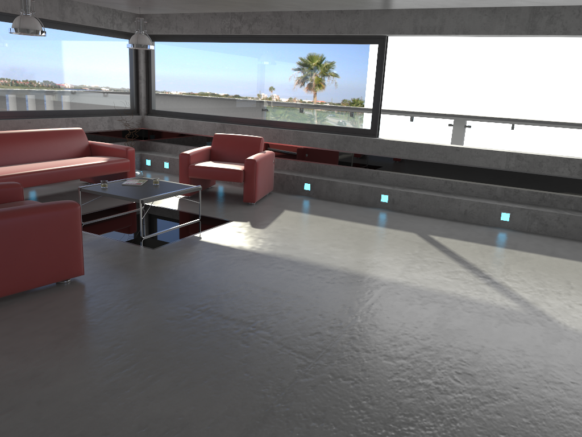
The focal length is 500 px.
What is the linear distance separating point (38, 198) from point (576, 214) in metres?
7.04

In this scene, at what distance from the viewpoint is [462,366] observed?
320 centimetres

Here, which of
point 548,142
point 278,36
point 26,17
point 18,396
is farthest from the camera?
point 548,142

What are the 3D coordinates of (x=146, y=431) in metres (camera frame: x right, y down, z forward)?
(-0.70, 1.04, 2.46)

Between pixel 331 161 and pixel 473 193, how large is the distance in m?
2.22

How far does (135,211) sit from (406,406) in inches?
184

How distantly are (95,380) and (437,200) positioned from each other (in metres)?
5.37

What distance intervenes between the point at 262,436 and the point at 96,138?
7624 mm

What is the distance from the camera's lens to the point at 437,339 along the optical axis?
3.53 metres

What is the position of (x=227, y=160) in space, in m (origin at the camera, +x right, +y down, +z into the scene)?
(-0.99, -0.90, 7.83)

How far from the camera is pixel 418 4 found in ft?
18.8

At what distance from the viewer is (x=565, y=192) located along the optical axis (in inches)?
261

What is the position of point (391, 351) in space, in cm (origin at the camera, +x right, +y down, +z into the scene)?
(67, 88, 334)

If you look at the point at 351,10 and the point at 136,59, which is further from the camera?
the point at 136,59

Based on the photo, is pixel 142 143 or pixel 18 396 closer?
pixel 18 396

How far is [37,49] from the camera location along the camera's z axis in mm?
7793

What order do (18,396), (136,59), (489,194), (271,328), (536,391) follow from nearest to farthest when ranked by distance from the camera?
(18,396), (536,391), (271,328), (489,194), (136,59)

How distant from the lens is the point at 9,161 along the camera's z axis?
259 inches

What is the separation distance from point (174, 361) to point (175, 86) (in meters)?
7.37

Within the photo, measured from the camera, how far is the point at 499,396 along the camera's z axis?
9.54ft

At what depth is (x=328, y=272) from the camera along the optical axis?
4706 millimetres

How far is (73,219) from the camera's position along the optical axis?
403cm

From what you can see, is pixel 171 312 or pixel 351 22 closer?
pixel 171 312
